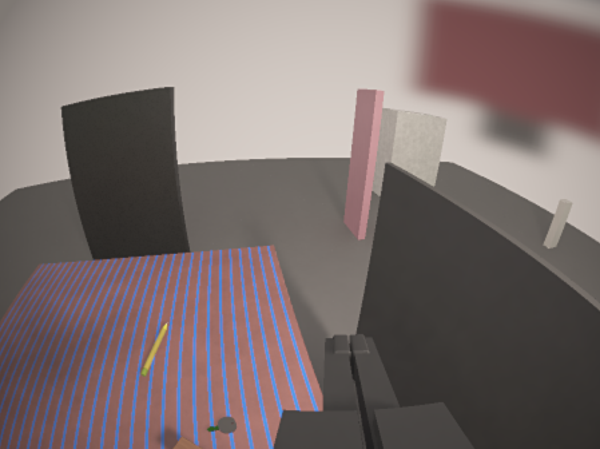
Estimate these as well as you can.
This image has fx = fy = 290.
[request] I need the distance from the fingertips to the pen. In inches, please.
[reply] 17.5
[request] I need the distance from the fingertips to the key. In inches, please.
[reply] 12.8
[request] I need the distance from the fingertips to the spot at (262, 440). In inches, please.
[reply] 12.0
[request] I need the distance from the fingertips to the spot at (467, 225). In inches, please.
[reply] 17.6
